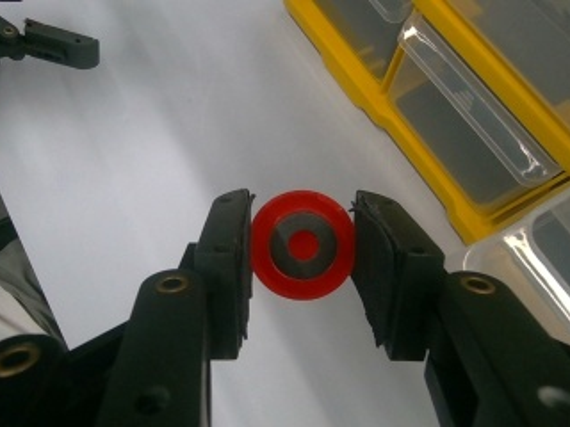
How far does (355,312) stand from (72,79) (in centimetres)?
30.1

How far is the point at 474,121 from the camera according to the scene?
0.212 metres

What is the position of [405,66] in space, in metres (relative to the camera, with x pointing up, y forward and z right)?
(0.098, 0.261, 0.080)

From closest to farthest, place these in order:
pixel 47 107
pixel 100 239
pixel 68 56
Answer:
1. pixel 68 56
2. pixel 100 239
3. pixel 47 107

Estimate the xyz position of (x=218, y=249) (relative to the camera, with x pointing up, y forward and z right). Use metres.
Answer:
(-0.007, 0.078, -0.014)

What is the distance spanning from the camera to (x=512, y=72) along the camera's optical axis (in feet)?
0.631

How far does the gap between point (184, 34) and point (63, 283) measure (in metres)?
0.234

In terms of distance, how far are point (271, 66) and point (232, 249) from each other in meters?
0.291

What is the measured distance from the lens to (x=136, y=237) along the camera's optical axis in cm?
28.4

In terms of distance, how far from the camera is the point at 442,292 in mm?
74

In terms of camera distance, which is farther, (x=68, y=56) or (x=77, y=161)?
(x=77, y=161)

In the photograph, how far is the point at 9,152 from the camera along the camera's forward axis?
11.90 inches

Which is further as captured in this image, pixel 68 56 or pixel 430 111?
pixel 430 111

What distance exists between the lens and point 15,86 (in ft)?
1.052

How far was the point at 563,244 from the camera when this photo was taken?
0.219 meters

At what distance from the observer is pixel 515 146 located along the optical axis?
0.664 ft

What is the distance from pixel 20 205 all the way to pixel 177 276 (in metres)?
0.282
